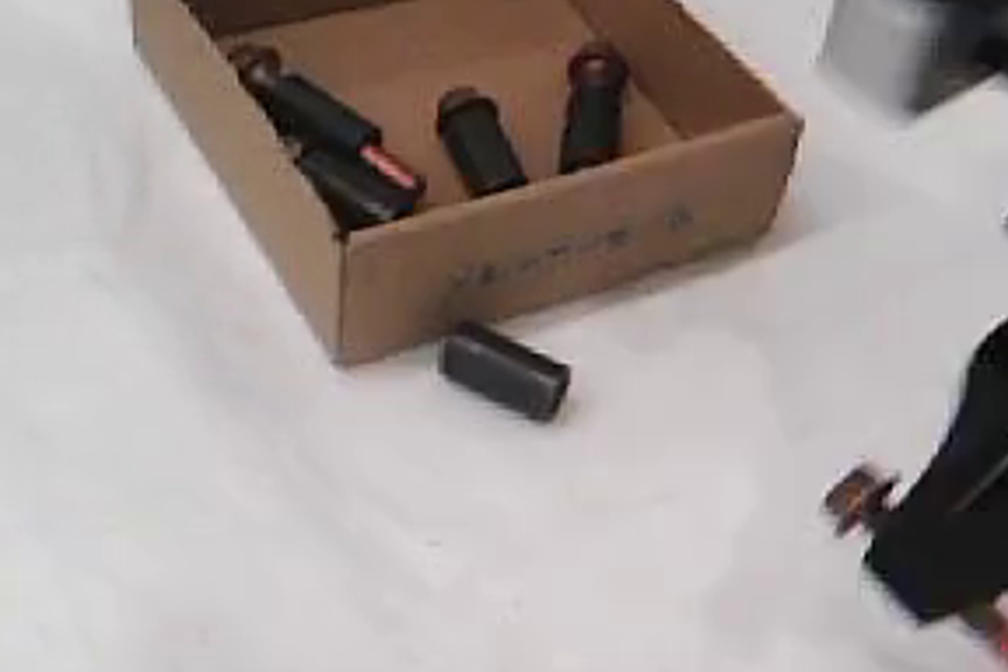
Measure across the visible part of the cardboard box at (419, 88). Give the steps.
Real size ≈ 15.5 cm
Endpoints: (205, 153), (684, 9)
Size in the image = √((684 - 205)² + (153 - 9)²) = 500 px
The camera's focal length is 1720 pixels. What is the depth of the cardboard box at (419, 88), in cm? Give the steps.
Distance = focal length · real size / size in the image = 1720 · 15.5 / 500 = 53.3 cm
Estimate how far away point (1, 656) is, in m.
0.404
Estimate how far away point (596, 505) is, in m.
0.465
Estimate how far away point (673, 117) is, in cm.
56.1
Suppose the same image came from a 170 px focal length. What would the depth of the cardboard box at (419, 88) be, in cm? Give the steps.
Distance = focal length · real size / size in the image = 170 · 15.5 / 500 = 5.3 cm
